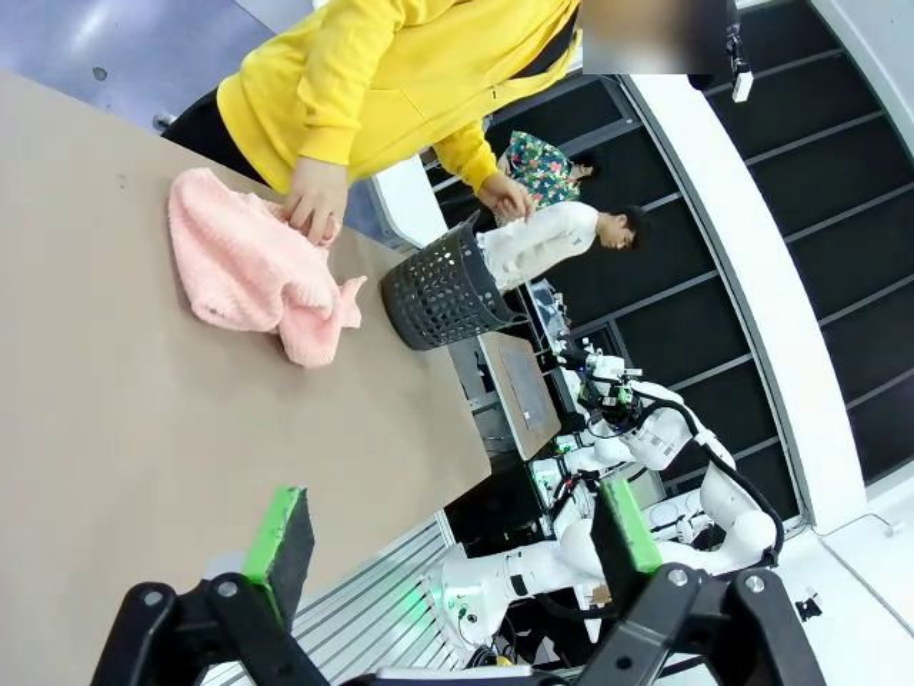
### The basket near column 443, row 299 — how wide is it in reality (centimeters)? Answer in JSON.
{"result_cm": 22.7}

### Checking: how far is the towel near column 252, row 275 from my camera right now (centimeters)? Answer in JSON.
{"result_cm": 57.9}

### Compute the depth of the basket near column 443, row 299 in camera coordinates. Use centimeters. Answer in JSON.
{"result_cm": 100.1}

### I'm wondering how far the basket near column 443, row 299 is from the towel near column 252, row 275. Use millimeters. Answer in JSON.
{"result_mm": 475}

